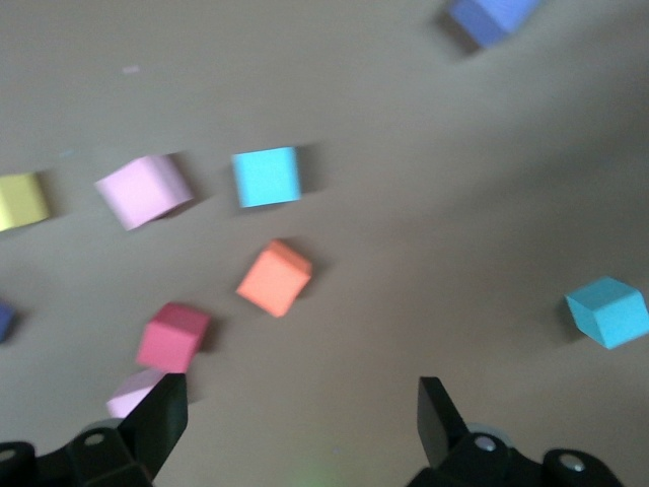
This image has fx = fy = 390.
Assuming the camera doesn't move, which way should the pink block at pixel x=147, y=188 be pushed sideways so it sits in the horizontal centre of the image?
Answer: right
which way does the light blue block at pixel x=267, y=177 move in the image to get to the orange block at pixel x=280, y=271, up or down?
Answer: down
To end up at the light blue block at pixel x=267, y=177, should the pink block at pixel x=147, y=188 be nudged left or right?
Answer: right
Toward which side of the frame must the pink block at pixel x=147, y=188 be moved to get to the orange block at pixel x=280, y=271? Say left or right.
Answer: right
Is the orange block at pixel x=280, y=271 down or up from the pink block at pixel x=147, y=188, going by the image?
Answer: down
Hey, if I nudge the gripper 600 mm forward, are the fingertips going to end up past the light blue block at pixel x=267, y=177? Reply YES or NO.
Answer: YES
